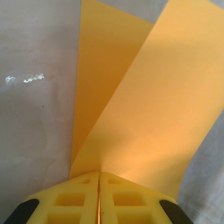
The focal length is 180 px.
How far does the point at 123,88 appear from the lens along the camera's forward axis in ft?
0.303

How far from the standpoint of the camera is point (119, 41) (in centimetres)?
8.5

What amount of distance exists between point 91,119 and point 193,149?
11.2 centimetres

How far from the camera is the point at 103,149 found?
9.1 cm

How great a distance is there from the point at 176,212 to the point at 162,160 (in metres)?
0.071

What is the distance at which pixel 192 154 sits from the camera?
0.526 feet

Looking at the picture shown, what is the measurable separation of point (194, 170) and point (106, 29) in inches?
5.88

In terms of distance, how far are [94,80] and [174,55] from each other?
2.27 inches

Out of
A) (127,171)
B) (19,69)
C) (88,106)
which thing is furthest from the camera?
(127,171)

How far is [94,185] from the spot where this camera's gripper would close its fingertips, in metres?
0.021

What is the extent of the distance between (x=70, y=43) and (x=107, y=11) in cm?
2.3

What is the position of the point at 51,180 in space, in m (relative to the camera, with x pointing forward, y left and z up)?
(0.077, 0.026, -0.029)

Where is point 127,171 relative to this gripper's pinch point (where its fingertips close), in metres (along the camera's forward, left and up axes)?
(0.013, -0.016, 0.001)

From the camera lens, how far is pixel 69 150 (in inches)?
3.18

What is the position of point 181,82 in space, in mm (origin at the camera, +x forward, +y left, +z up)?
(123, -45, 19)

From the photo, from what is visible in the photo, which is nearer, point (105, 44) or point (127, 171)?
point (105, 44)

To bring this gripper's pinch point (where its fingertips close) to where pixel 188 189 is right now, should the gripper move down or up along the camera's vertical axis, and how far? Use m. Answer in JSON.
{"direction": "down", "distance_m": 0.035}

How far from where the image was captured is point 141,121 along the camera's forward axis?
0.105 m

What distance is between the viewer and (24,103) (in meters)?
0.064

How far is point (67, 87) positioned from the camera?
7.5 cm

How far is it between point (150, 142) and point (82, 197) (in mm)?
59

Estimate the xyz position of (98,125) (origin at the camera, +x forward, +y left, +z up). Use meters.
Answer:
(0.087, 0.007, -0.006)

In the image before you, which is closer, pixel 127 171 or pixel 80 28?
pixel 80 28

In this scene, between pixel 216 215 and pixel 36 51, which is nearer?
pixel 36 51

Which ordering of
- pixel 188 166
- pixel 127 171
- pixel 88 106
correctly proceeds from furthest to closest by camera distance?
pixel 188 166 > pixel 127 171 > pixel 88 106

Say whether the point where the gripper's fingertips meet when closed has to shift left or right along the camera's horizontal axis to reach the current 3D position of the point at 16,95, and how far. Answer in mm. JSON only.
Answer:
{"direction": "left", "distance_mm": 27}

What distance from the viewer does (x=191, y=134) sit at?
0.487 feet
